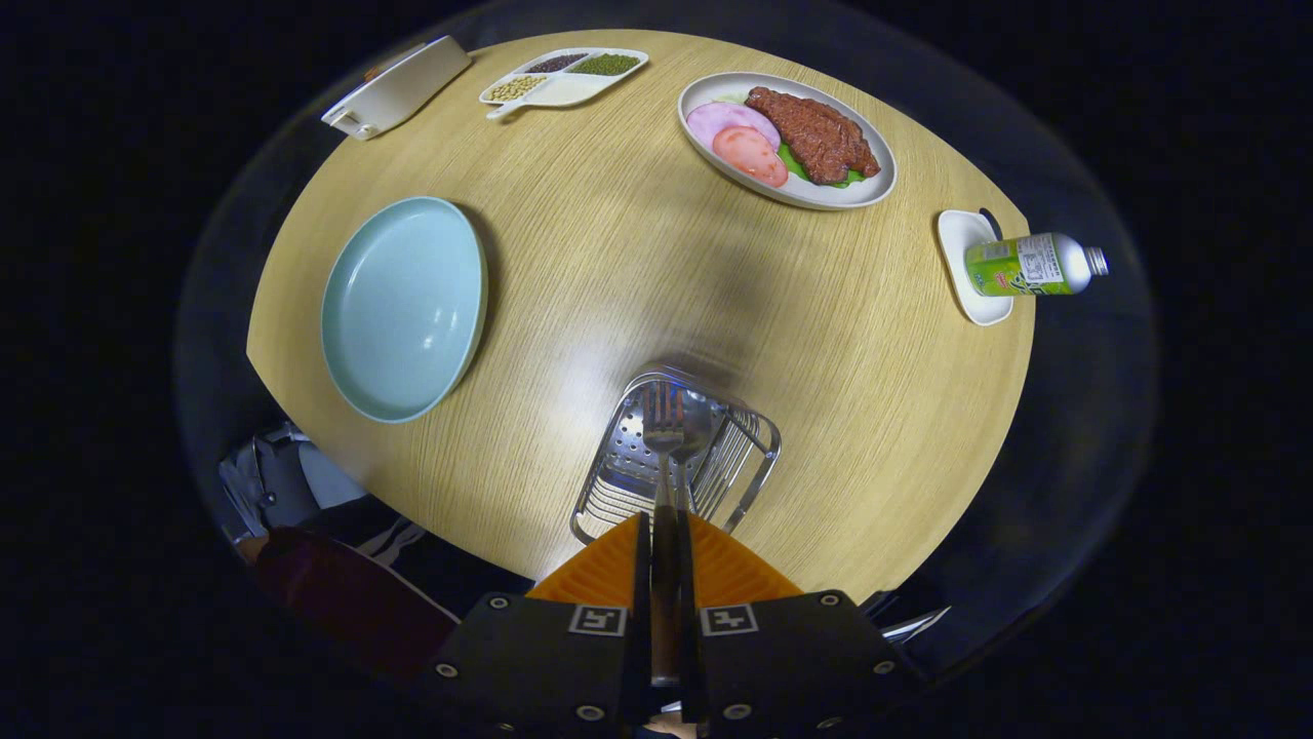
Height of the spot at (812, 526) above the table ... 0.000 m
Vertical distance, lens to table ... 0.237 m
